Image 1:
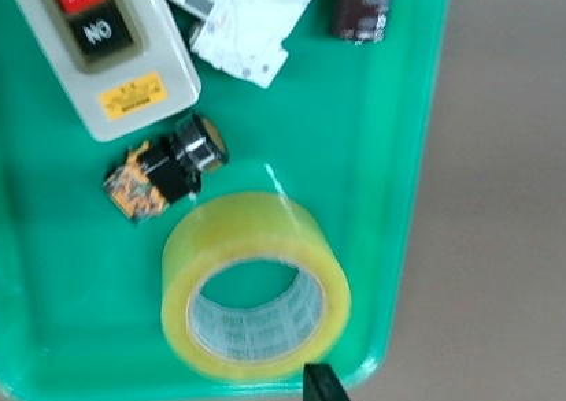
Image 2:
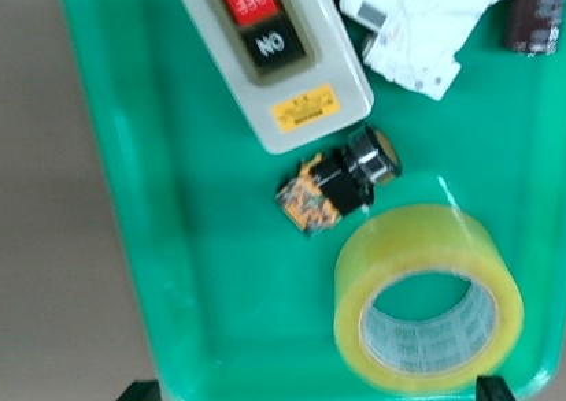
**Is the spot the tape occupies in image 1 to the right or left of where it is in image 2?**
left

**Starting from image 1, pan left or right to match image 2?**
left

